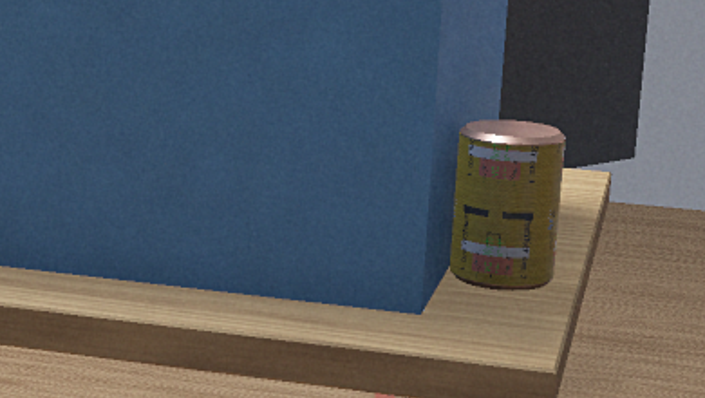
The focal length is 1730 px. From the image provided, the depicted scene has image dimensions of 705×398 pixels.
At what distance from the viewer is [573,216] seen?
1.47 metres

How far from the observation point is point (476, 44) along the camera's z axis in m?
1.31

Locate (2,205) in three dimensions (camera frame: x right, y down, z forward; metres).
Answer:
(-0.247, 0.004, 1.204)

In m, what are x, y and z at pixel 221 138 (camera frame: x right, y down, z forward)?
(-0.088, -0.041, 1.162)

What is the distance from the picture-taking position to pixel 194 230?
1.18 m

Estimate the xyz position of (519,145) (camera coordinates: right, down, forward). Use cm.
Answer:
(11.5, -3.7, 120.4)

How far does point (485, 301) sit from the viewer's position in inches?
47.33

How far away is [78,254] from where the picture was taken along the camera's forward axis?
120.0 centimetres

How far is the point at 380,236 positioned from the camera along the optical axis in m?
1.15

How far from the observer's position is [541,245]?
1.23m

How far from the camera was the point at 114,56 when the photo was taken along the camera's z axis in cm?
116.5

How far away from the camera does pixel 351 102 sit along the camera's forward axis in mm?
1139
